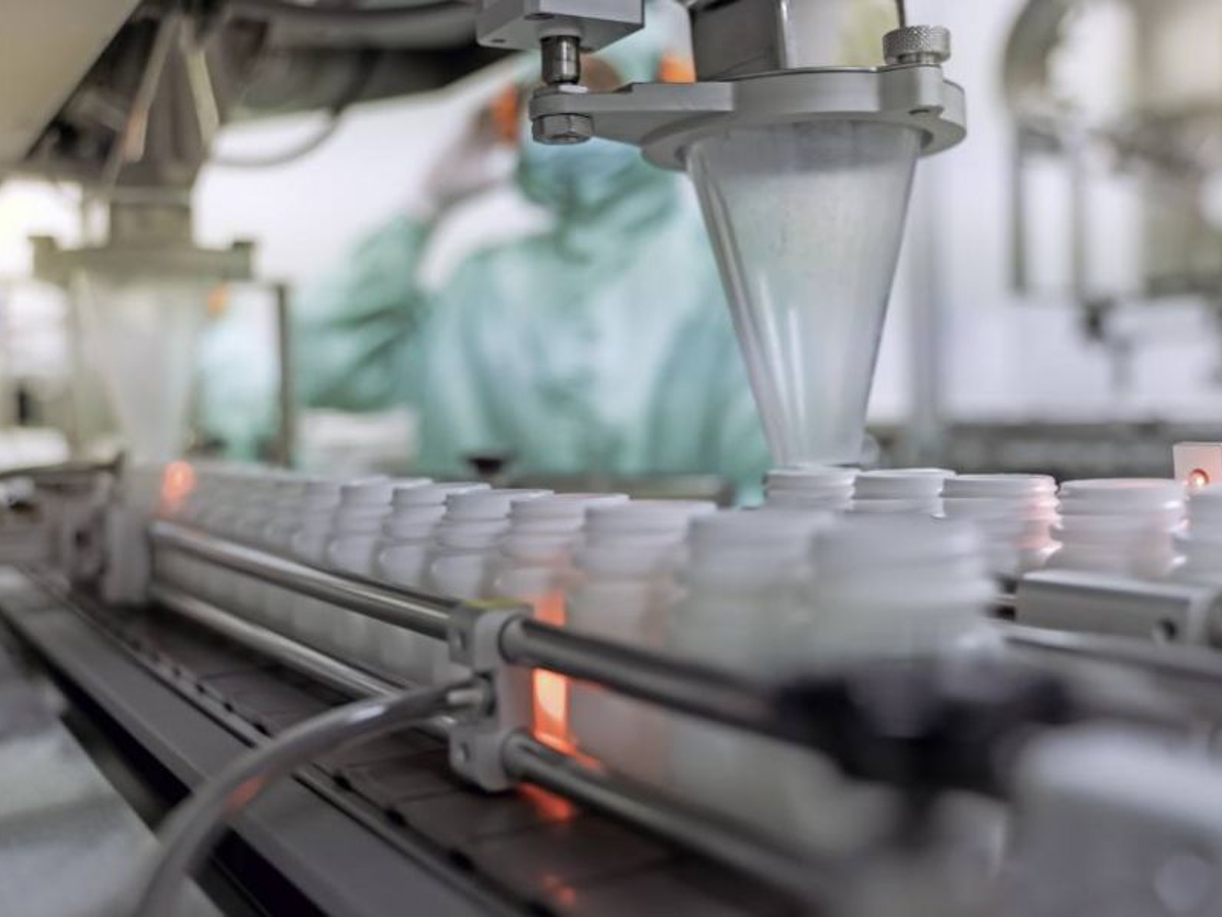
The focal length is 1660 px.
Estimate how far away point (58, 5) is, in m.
0.735
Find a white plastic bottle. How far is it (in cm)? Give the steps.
Position in the image: (871, 627)
Endpoints: (807, 838), (921, 518)
Apparent span = √((921 - 807)² + (838 - 518)²) = 340 px
Actual span ≈ 7.2 cm
Depth = focal length × actual span / apparent span = 1660 × 7.2 / 340 = 35.2 cm
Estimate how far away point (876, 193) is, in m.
0.598
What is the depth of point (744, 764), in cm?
37.7
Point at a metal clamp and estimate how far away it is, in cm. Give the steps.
Position in the image: (752, 109)
Endpoints: (533, 118), (964, 98)
Apparent span = √((964 - 533)² + (118 - 98)²) = 431 px
Actual span ≈ 14.5 cm
Depth = focal length × actual span / apparent span = 1660 × 14.5 / 431 = 55.8 cm
